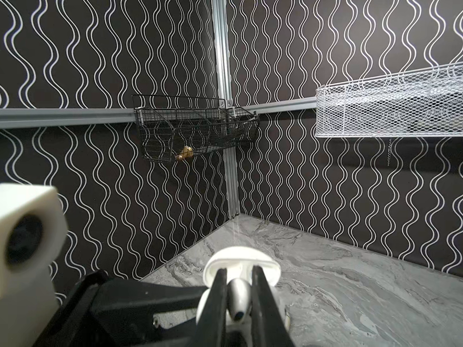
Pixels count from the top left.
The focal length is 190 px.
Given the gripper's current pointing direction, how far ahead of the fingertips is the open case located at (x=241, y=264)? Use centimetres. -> That'd be 1.6 cm.
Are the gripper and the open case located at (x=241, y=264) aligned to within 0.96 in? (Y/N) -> Y
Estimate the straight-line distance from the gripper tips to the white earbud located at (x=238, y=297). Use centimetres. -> I'd put it at 0.9 cm.
